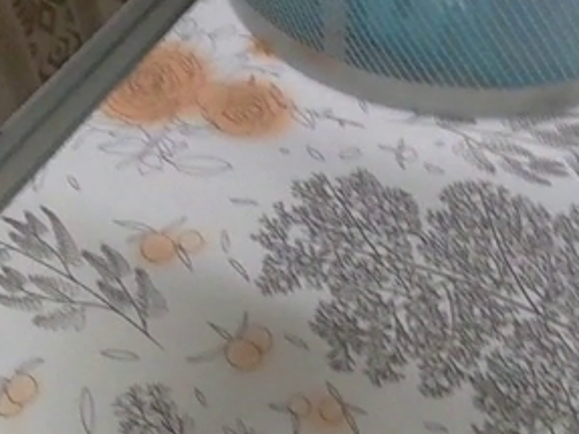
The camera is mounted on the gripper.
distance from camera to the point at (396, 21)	0.260 m
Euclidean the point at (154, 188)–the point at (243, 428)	0.092 m
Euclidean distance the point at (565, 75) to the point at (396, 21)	0.064 m
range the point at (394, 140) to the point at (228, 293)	0.084 m
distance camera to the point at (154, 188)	0.277 m
